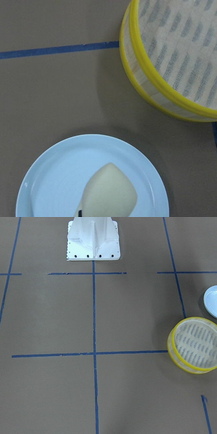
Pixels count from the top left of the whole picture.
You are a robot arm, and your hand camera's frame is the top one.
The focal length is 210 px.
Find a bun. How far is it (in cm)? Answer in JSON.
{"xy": [112, 193], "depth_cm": 15.6}
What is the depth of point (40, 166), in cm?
26.0
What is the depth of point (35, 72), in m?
0.29
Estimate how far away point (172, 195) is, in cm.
27.6
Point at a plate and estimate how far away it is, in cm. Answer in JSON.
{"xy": [53, 185], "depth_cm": 26.3}
